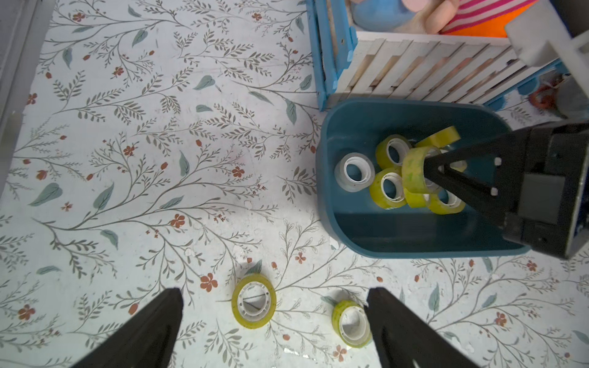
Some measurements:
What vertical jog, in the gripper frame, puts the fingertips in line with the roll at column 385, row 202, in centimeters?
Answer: down 5.2 cm
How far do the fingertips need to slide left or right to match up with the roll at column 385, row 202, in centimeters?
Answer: right 13.4 cm
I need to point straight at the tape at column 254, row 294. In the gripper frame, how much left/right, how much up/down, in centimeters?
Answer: left 2.9 cm, then down 12.6 cm
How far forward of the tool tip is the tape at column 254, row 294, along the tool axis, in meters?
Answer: 0.094 m
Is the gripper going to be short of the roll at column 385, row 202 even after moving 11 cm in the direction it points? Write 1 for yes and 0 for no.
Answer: 1
